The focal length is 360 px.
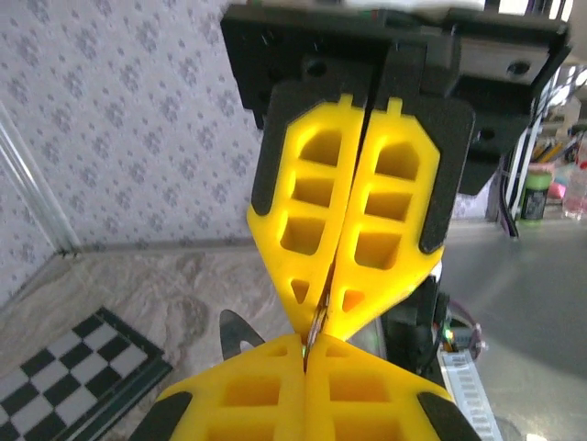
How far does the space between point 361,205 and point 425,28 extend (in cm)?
5.9

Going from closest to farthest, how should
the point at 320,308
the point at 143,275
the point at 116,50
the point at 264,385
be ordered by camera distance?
1. the point at 264,385
2. the point at 320,308
3. the point at 116,50
4. the point at 143,275

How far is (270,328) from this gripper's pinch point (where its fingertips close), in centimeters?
52.6

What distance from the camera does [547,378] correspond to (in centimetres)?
47.4

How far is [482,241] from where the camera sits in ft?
2.37

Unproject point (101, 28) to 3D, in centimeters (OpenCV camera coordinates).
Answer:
(-34.8, -33.9, 62.9)

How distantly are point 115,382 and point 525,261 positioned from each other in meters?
0.71

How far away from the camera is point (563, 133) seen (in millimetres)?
1023

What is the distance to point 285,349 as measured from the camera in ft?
0.27

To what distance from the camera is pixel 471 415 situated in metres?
0.45

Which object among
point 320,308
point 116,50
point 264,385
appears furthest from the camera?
point 116,50

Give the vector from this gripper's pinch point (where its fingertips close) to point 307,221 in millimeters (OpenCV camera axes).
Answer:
(1, -35, 2)

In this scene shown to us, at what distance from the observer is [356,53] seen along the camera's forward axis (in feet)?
0.34

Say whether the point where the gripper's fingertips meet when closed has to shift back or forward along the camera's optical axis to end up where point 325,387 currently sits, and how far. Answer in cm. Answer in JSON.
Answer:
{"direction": "back", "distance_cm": 2.6}

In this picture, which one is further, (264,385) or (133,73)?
(133,73)

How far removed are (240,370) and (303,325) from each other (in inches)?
0.94

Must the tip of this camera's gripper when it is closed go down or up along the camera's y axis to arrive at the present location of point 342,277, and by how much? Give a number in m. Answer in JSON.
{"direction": "up", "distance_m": 0.021}

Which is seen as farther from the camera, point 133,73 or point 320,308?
point 133,73

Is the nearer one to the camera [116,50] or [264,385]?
[264,385]

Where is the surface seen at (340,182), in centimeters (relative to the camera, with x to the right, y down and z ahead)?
(1.1, -1.0, 9.3)

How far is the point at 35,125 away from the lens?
73.8 centimetres

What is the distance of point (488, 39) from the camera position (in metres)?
0.10

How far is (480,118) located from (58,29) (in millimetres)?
773

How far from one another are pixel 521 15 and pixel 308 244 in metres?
0.09

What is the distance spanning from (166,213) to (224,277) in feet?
0.81

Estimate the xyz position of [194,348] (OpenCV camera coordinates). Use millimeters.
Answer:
(-167, 206, 579)

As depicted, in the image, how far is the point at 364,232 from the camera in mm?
93
